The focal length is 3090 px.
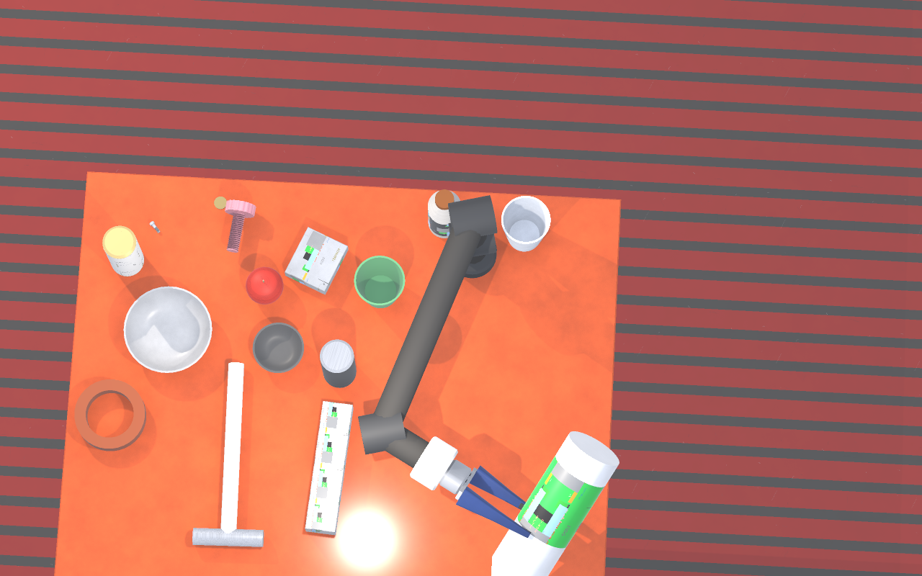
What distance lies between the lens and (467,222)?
15.436ft

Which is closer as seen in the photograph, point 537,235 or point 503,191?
point 537,235

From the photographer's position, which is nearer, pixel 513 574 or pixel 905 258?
pixel 513 574

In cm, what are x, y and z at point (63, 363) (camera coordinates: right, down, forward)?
(-72.8, 13.9, 565.9)

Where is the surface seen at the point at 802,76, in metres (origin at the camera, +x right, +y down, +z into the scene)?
(0.639, -0.396, 5.782)

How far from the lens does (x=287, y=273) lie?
4.931 metres

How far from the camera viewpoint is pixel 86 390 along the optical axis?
16.031 feet

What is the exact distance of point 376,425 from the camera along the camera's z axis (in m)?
4.677

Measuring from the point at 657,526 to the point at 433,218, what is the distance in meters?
0.995

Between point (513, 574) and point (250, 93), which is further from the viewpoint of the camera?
point (250, 93)

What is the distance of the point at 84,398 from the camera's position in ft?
16.022

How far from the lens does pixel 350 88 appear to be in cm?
577.5

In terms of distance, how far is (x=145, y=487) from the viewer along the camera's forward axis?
487.8 cm

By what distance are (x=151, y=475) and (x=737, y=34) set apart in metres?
1.567

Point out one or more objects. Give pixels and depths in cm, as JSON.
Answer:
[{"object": "bottle", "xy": [440, 212], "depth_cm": 484.3}, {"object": "can", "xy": [338, 363], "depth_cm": 478.5}]

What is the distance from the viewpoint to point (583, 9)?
581.0cm

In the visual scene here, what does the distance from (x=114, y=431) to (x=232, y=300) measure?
28.1 centimetres

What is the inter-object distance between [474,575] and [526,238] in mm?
550
